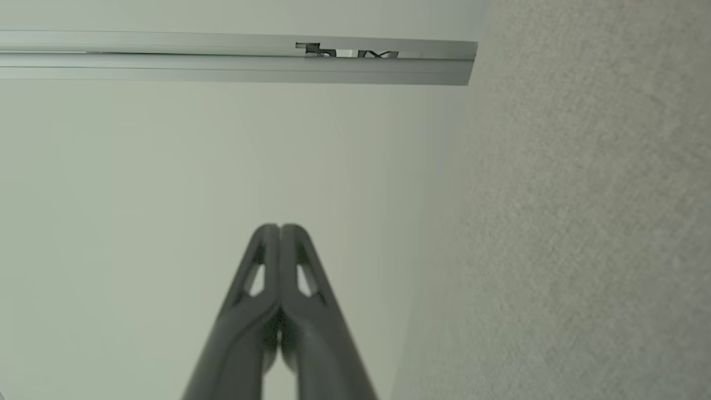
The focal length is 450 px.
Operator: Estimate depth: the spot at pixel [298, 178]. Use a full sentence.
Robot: The distance from the camera to the spot at pixel [298, 178] is 30.1 in.
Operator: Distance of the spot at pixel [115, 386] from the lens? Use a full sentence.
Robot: The spot at pixel [115, 386] appears at a camera distance of 39.1 in.
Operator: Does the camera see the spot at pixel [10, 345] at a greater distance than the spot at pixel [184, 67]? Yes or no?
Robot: yes
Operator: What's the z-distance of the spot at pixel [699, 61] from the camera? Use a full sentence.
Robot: The camera is separated from the spot at pixel [699, 61] by 6.7 in.
